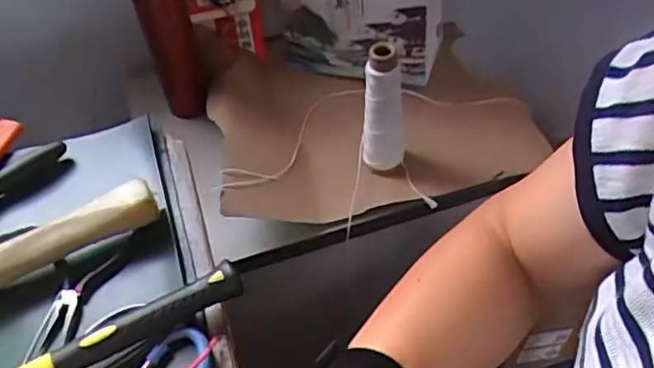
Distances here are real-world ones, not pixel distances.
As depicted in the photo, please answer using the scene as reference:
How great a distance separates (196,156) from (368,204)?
1.317ft

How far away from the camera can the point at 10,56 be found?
111.5 cm

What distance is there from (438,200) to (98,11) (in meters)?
0.539

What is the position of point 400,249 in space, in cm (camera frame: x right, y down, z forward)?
(9.6, 8.5, 75.9)

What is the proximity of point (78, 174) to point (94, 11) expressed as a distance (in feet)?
1.188

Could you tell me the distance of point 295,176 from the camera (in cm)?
102.5

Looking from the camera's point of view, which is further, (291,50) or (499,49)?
(499,49)

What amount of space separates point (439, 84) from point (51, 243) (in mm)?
687

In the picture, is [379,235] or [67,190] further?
[379,235]

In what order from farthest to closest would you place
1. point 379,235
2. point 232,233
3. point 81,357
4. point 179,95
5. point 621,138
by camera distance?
point 179,95
point 379,235
point 232,233
point 81,357
point 621,138

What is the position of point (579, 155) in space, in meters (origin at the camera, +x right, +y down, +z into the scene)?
(0.130, -0.015, 0.303)

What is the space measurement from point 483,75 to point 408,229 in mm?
522

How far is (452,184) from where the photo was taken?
0.835 metres

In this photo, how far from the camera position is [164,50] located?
80.0cm

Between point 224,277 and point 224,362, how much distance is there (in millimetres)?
62

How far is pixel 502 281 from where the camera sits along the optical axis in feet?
1.126

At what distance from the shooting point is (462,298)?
33.7 cm

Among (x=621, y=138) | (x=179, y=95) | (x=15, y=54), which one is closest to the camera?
(x=621, y=138)

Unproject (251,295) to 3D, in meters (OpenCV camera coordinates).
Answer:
(-0.091, 0.135, 0.708)

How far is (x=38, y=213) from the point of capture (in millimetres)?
589

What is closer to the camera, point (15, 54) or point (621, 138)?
point (621, 138)

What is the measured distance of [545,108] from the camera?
142.7 cm

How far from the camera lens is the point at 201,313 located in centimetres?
44.3
